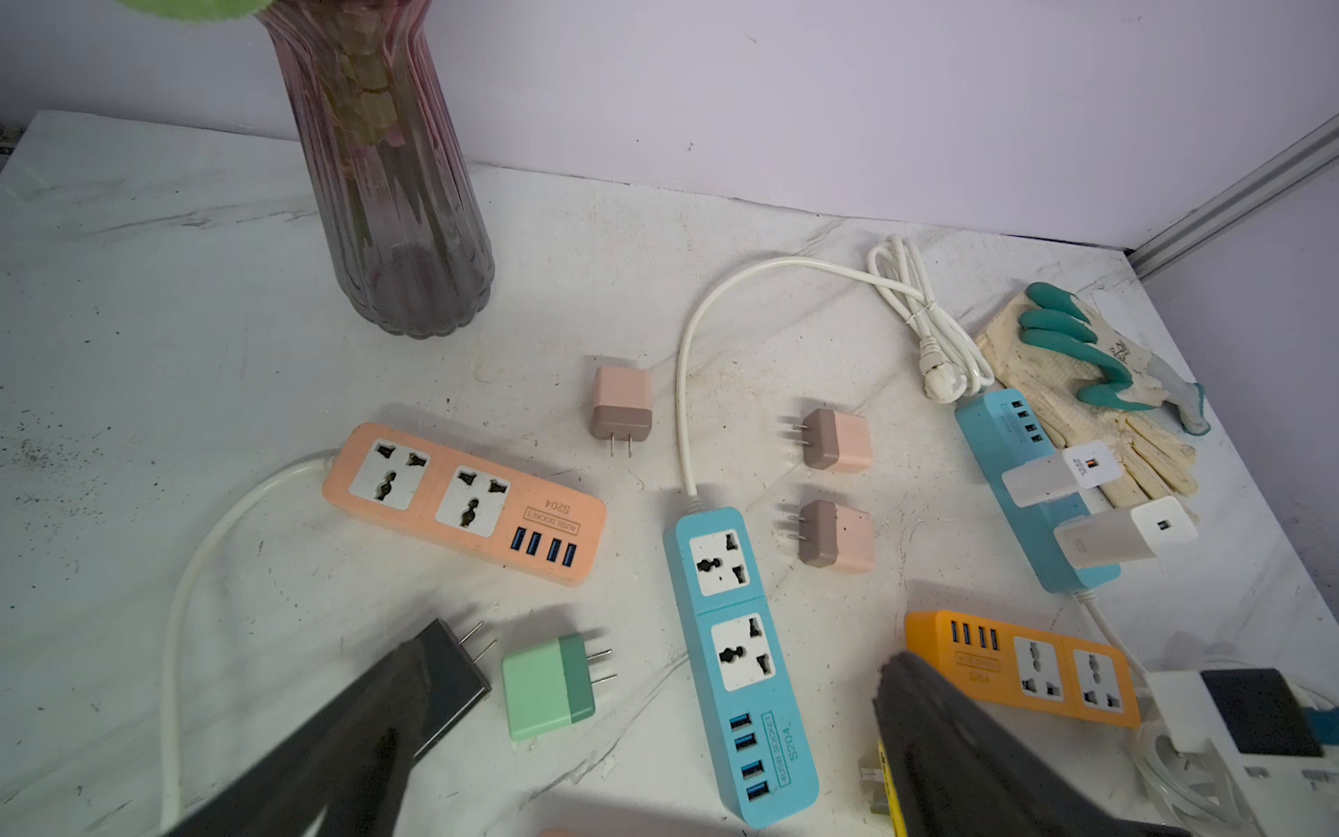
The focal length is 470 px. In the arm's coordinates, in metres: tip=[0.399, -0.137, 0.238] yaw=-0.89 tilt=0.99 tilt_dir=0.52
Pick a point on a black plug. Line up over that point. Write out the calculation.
Black plug: pixel (449, 673)
Spot straight below the gripper: (579, 685)
Gap right in the image ≈ -0.069 m
Gap up in the image ≈ 0.006 m
Image right, in the arm's axes = (cos(yaw), sin(yaw)) = (cos(-0.89), sin(-0.89)) = (0.629, -0.777)
Image up, in the arm's axes = (-sin(yaw), cos(yaw)) = (0.777, 0.629)
Move = gap right × image right + gap up × image up = -0.069 × (0.629, -0.777) + 0.006 × (0.777, 0.629) = (-0.039, 0.057) m
New position = tip + move = (0.399, -0.137) + (-0.039, 0.057) = (0.360, -0.080) m
Distance to move = √((-0.039)² + 0.057²) = 0.069 m
Lined up before moving (within 0.02 m)? 0.069 ≥ 0.02, so no
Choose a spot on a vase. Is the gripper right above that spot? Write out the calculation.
Vase: pixel (399, 219)
Spot straight below the gripper: (579, 685)
Gap right in the image ≈ -0.126 m
Gap up in the image ≈ 0.219 m
Image right, in the arm's axes = (cos(yaw), sin(yaw)) = (cos(-0.89), sin(-0.89)) = (0.629, -0.777)
Image up, in the arm's axes = (-sin(yaw), cos(yaw)) = (0.777, 0.629)
Move = gap right × image right + gap up × image up = -0.126 × (0.629, -0.777) + 0.219 × (0.777, 0.629) = (0.091, 0.236) m
New position = tip + move = (0.399, -0.137) + (0.091, 0.236) = (0.490, 0.099) m
Distance to move = √(0.091² + 0.236²) = 0.253 m
Lined up (within 0.02 m)? 0.253 ≥ 0.02, so no
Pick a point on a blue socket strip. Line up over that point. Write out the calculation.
Blue socket strip: pixel (1015, 449)
Spot straight below the gripper: (579, 685)
Gap right in the image ≈ 0.353 m
Gap up in the image ≈ 0.163 m
Image right, in the arm's axes = (cos(yaw), sin(yaw)) = (cos(-0.89), sin(-0.89)) = (0.629, -0.777)
Image up, in the arm's axes = (-sin(yaw), cos(yaw)) = (0.777, 0.629)
Move = gap right × image right + gap up × image up = 0.353 × (0.629, -0.777) + 0.163 × (0.777, 0.629) = (0.349, -0.172) m
New position = tip + move = (0.399, -0.137) + (0.349, -0.172) = (0.748, -0.309) m
Distance to move = √(0.349² + (-0.172)²) = 0.389 m
Lined up before moving (within 0.02 m)? 0.389 ≥ 0.02, so no
